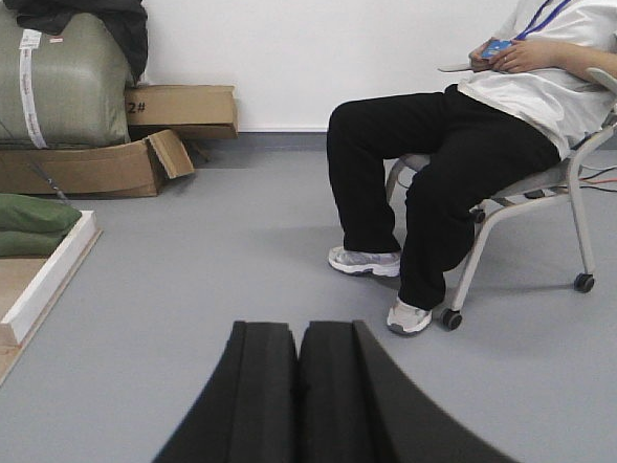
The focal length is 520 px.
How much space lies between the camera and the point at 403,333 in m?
1.467

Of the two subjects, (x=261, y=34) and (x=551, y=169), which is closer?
(x=551, y=169)

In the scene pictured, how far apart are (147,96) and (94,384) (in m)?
1.438

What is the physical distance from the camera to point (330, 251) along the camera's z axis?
1781 millimetres

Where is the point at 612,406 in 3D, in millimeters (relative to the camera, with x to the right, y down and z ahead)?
(720, 417, 1264)

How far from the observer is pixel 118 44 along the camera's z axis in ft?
7.261

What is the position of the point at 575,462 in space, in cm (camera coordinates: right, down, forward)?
(56.7, 49.1, 113.2)

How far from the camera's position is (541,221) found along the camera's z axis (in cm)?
206.1

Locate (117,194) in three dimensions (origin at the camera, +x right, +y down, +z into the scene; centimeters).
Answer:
(-82.0, -16.0, 222.0)

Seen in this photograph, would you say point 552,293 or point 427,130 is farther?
point 552,293

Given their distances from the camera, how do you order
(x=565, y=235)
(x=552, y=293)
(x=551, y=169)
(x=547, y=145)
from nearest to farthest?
(x=547, y=145) → (x=551, y=169) → (x=552, y=293) → (x=565, y=235)

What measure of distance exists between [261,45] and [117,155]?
2.826 feet

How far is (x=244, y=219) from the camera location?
2072mm

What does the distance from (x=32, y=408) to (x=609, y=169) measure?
255.3cm

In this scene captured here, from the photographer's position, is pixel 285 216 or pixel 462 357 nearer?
pixel 462 357

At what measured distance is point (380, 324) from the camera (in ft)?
4.983

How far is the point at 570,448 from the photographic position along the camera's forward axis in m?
1.161

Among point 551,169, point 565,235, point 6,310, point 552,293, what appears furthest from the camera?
point 565,235

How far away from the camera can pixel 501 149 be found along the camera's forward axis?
1.264 meters

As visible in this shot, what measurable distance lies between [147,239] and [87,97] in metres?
0.622

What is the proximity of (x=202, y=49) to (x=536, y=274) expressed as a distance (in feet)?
5.761

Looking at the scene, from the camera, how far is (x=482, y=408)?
1255 millimetres

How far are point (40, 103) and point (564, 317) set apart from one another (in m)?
1.987
